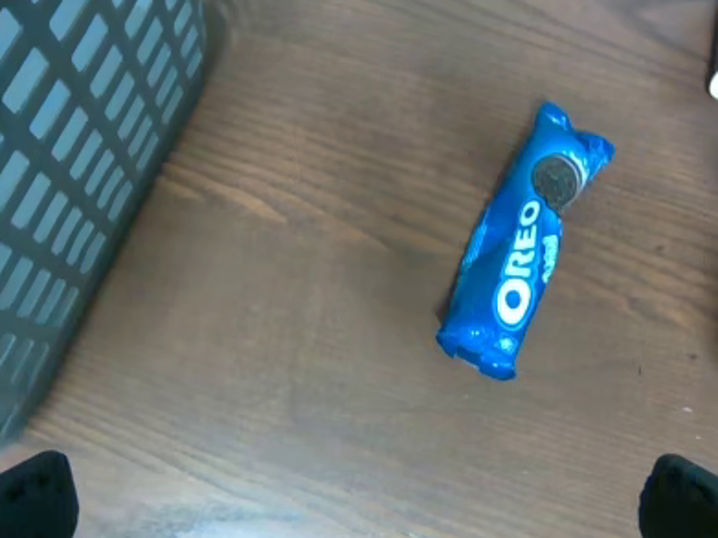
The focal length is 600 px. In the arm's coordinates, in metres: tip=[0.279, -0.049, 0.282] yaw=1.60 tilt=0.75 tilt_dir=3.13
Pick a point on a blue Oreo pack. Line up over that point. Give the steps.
Blue Oreo pack: pixel (507, 265)
Where the gripper would land: (336, 463)
Error right in the picture ≈ 0.108 m
Error up in the picture ≈ 0.123 m
Picture right, in the arm's axes = (cos(yaw), sin(yaw)) = (cos(1.60), sin(1.60)) = (-0.029, 1.000)
Picture up, in the arm's axes = (-sin(yaw), cos(yaw)) = (-1.000, -0.029)
Move = error right * picture right + error up * picture up = 0.108 * (-0.029, 1.000) + 0.123 * (-1.000, -0.029) = (-0.126, 0.104) m
New position = tip + move = (0.279, -0.049) + (-0.126, 0.104) = (0.153, 0.055) m
Length of the move = sqrt((-0.126)^2 + 0.104^2) = 0.163 m
Lined up before moving (within 0.02 m)? 0.163 >= 0.02, so no
